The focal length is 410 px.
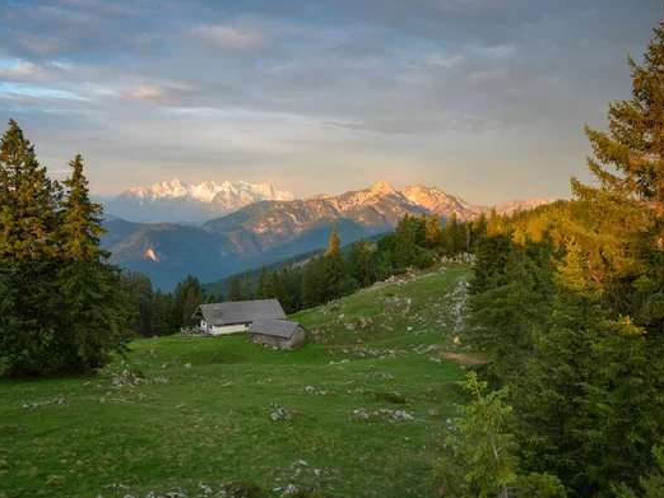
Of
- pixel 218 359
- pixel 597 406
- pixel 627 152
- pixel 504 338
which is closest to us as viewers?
pixel 597 406

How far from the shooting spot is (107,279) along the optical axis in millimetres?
32566

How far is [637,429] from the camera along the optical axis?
12598mm

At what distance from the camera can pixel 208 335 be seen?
261 feet

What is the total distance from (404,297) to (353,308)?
397 inches

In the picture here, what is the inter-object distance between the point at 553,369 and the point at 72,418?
22.1m

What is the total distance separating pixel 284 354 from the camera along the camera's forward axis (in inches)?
2395

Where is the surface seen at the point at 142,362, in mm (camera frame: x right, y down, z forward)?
(-23452, 14053, 50724)

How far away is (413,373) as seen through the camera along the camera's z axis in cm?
4265

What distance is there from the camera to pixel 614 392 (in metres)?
13.3

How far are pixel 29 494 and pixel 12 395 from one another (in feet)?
47.1

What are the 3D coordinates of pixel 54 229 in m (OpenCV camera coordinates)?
(-21.17, -1.45, 31.44)

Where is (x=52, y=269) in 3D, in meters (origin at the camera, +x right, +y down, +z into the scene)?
(-21.09, 1.55, 31.16)

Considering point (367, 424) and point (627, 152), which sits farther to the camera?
point (367, 424)

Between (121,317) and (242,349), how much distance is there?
32.0 m

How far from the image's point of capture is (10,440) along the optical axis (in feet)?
56.5

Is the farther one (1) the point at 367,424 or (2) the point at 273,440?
(1) the point at 367,424

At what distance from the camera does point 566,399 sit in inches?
593

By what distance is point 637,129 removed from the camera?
18889 millimetres

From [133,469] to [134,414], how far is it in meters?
6.06

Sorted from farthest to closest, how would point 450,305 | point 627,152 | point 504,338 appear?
point 450,305, point 504,338, point 627,152

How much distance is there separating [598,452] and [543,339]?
4.18 meters

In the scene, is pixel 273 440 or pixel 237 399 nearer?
pixel 273 440
